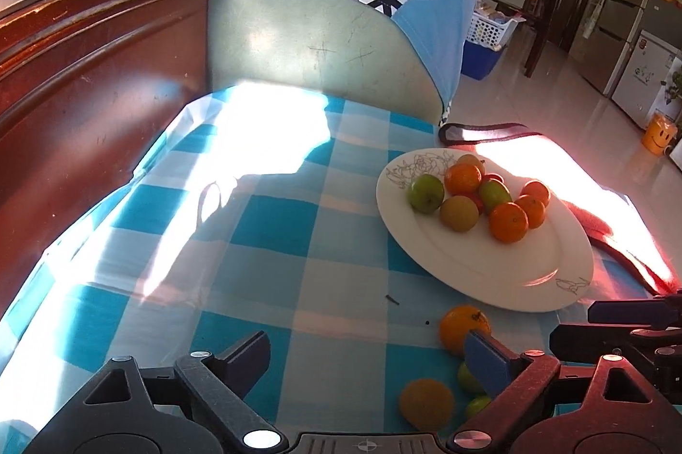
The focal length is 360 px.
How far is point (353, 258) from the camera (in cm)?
24.9
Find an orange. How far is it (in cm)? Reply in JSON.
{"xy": [508, 221], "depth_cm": 27.0}
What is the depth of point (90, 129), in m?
0.202
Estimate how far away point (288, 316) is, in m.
0.208
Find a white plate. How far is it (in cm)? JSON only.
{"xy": [545, 271], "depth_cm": 26.7}
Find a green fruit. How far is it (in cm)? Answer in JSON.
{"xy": [425, 193], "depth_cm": 27.7}
